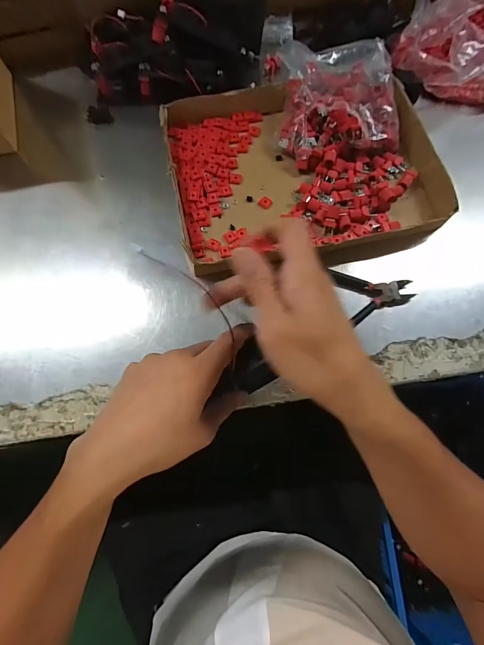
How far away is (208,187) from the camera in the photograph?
40.3 centimetres

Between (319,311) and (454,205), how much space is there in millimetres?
290

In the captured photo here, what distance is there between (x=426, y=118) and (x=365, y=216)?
0.223 meters

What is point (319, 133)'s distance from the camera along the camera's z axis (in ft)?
1.362

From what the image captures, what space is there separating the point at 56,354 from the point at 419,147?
0.488 metres

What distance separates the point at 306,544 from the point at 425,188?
0.458m

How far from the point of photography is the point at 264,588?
0.334 metres

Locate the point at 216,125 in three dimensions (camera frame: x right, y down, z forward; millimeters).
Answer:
(-34, -258, 434)

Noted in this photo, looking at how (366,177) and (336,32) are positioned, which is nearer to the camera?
(366,177)

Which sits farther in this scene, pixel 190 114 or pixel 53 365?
pixel 190 114

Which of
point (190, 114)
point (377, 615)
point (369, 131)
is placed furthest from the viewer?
point (190, 114)

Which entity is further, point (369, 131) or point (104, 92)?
point (104, 92)

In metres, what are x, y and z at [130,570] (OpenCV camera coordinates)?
(-0.161, 0.358, 0.477)

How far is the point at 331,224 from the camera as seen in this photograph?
38.2 centimetres

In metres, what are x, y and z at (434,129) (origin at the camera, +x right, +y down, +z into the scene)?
(0.280, -0.280, 0.480)

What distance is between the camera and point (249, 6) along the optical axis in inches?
17.46

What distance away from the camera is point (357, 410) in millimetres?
202

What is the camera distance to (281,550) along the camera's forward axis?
0.388 metres

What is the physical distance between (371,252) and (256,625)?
39.0 cm

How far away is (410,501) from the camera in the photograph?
0.253 m

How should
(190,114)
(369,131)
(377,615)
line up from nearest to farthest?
(377,615), (369,131), (190,114)

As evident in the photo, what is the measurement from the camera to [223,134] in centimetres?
42.8

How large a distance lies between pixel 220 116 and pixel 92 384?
37.9cm
